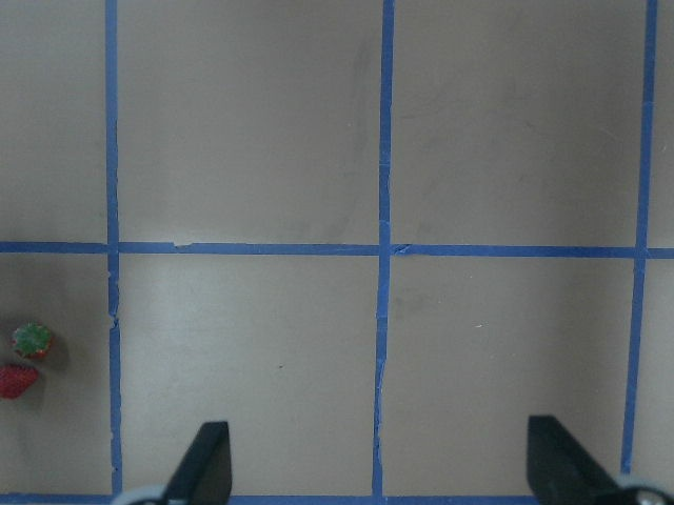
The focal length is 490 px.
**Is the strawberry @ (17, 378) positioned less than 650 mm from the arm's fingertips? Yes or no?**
Yes

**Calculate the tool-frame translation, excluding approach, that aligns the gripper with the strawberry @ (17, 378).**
Left by 294 mm / down by 78 mm

